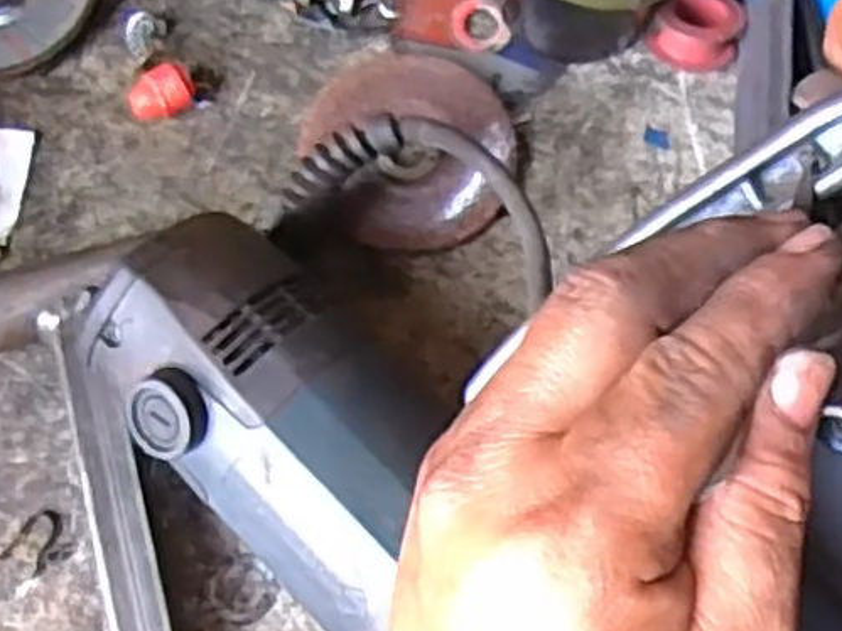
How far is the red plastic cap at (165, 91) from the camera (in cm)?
47.8
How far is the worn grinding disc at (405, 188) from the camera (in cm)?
47.0
